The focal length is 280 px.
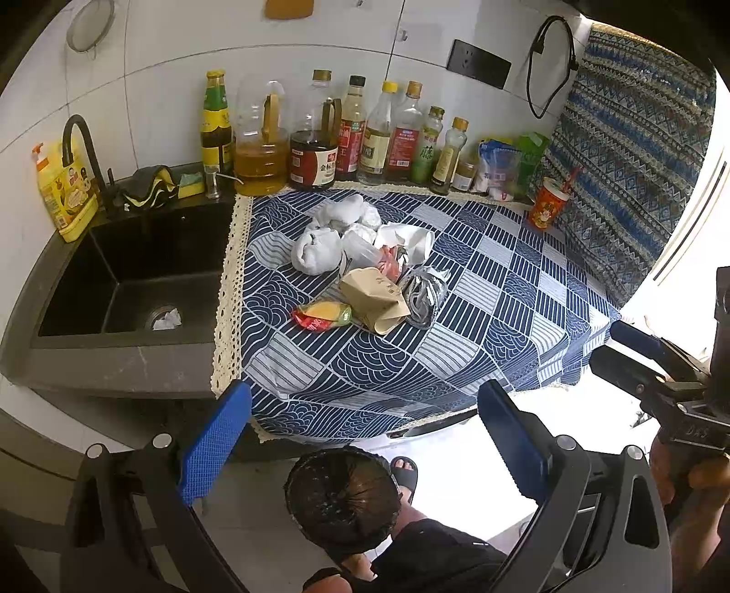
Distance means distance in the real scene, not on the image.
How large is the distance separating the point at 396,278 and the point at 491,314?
0.549ft

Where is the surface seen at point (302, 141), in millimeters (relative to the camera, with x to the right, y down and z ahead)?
(-123, -315, 469)

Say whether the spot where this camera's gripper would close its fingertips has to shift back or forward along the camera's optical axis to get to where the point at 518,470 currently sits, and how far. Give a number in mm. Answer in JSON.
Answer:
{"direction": "back", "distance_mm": 59}

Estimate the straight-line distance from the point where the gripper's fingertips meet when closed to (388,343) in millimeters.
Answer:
222

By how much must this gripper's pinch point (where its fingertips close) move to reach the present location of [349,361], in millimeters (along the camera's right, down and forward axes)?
(-20, 31, 197)

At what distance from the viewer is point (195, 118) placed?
430mm

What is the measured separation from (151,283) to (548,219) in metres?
1.046

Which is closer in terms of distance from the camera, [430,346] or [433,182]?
[430,346]

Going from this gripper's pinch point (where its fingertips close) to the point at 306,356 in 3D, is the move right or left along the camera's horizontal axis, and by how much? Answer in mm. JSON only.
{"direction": "left", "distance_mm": 70}

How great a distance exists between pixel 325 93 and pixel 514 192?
1.966 feet

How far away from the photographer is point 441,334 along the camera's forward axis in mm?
376

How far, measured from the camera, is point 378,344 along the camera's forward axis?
1.138 ft

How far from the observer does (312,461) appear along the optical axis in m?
0.542

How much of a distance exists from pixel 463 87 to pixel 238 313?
2.258ft

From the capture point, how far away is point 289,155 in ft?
1.642

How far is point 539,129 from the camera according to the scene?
0.605 meters

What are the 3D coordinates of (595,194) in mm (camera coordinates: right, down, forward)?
(597, -289, 512)

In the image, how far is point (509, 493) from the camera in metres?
0.970

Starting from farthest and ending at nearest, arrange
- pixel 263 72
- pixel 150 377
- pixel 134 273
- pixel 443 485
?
pixel 443 485 > pixel 134 273 > pixel 263 72 > pixel 150 377

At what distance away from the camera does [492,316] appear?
1.365ft

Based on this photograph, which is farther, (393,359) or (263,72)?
(263,72)

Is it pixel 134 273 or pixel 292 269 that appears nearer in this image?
pixel 292 269

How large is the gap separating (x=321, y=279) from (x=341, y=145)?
0.328 m

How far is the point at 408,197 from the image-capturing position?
23.60 inches

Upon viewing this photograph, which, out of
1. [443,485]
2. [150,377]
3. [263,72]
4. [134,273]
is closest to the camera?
[150,377]

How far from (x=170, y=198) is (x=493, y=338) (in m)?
0.680

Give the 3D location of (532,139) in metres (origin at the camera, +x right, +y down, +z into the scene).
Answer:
(0.474, -0.472, 0.599)
